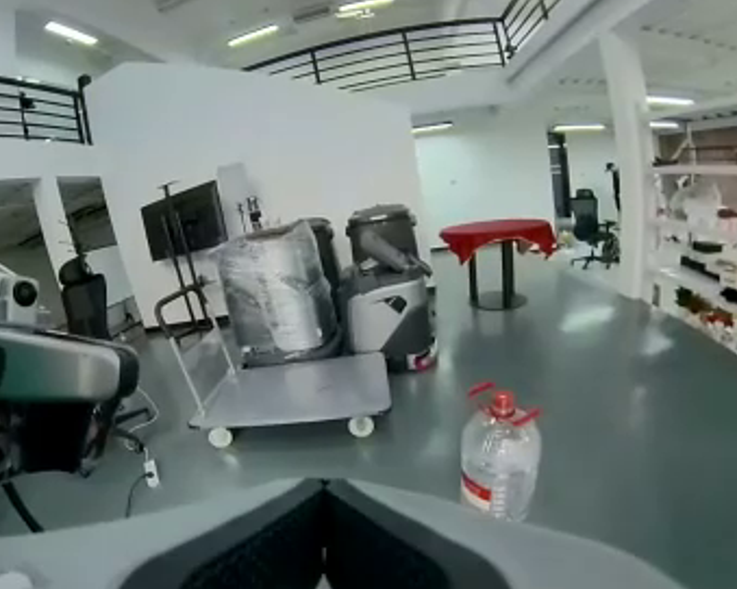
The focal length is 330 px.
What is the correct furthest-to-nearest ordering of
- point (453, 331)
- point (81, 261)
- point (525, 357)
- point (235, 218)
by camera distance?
point (235, 218)
point (453, 331)
point (525, 357)
point (81, 261)

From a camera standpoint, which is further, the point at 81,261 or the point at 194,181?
the point at 194,181

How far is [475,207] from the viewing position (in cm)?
602.0

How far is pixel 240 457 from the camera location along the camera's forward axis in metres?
1.521

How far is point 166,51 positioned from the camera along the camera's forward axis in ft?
16.917

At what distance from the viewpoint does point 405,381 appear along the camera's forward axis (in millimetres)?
2077

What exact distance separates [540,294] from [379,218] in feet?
6.151

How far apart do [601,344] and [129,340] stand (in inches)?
210.62

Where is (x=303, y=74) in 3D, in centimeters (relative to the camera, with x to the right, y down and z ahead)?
(-93.2, -343.4, 459.1)

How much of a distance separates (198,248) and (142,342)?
162.4 centimetres

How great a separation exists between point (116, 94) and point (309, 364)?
432.1 cm

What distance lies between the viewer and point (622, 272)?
2833 mm

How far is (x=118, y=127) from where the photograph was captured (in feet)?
10.914

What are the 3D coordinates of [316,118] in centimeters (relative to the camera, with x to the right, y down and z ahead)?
(-51.9, -188.2, 328.2)

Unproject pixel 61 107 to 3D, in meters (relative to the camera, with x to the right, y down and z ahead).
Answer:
(-4.061, -2.676, 3.078)

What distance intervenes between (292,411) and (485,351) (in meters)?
1.436

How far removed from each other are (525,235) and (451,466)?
2030 mm

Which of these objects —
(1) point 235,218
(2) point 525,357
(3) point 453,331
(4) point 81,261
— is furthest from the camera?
(1) point 235,218

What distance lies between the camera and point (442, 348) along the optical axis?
7.998 ft

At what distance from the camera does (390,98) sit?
4607 millimetres

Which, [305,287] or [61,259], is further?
[61,259]

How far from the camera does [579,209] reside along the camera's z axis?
4.866 metres

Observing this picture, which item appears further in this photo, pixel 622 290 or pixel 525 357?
pixel 622 290
